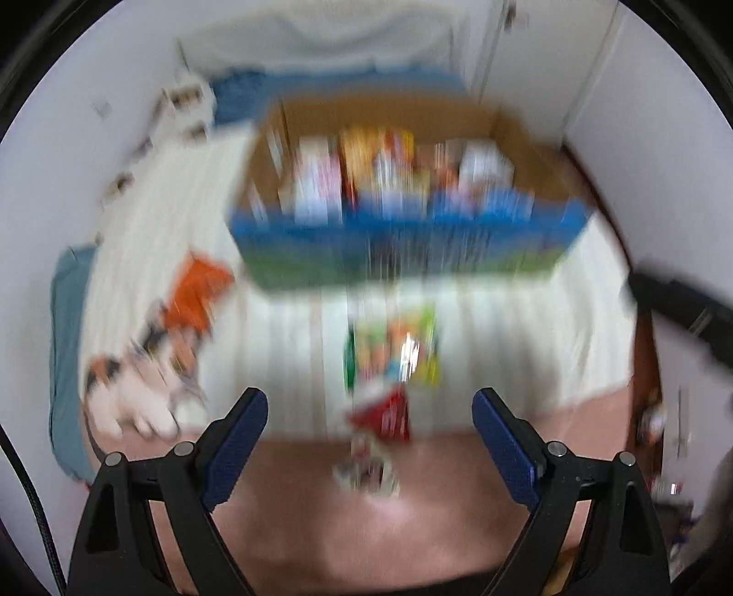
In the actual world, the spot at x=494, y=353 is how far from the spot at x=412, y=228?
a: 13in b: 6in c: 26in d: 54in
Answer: b
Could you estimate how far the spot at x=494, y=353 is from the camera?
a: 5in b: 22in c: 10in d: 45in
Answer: c
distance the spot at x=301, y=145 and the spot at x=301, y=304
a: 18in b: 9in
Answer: b
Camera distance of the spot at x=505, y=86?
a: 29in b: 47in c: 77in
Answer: b
